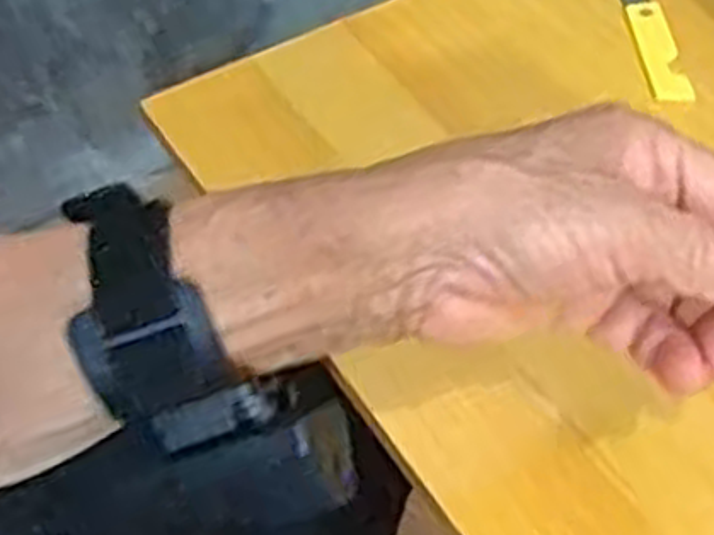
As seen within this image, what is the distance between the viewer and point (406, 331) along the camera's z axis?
1.053ft

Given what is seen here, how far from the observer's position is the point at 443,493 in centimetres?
39.1

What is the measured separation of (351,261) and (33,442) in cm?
10.1

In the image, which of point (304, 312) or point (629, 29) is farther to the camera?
point (629, 29)

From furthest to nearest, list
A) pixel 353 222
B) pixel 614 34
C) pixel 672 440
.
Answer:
pixel 614 34 → pixel 672 440 → pixel 353 222

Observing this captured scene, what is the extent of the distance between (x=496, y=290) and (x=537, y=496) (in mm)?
103

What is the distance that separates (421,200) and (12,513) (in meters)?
0.258

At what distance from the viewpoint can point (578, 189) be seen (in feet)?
0.986

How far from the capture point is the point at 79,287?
0.318 m

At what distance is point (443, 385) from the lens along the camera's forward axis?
0.403m

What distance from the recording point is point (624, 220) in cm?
29.9

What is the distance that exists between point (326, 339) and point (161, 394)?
47 millimetres

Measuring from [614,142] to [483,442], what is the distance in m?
0.124

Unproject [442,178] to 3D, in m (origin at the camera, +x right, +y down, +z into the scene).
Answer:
(0.022, -0.023, 0.301)

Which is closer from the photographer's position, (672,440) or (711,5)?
(672,440)

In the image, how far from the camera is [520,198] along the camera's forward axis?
11.76 inches

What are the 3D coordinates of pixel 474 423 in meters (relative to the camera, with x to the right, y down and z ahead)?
(0.041, 0.054, 0.395)

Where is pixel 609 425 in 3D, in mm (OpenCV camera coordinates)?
(86, 54, 384)

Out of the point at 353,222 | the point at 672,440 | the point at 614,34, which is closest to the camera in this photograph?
the point at 353,222

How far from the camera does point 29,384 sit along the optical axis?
31.5 cm

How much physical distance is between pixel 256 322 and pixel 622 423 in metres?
0.140

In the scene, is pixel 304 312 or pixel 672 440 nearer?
pixel 304 312

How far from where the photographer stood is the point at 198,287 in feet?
1.030
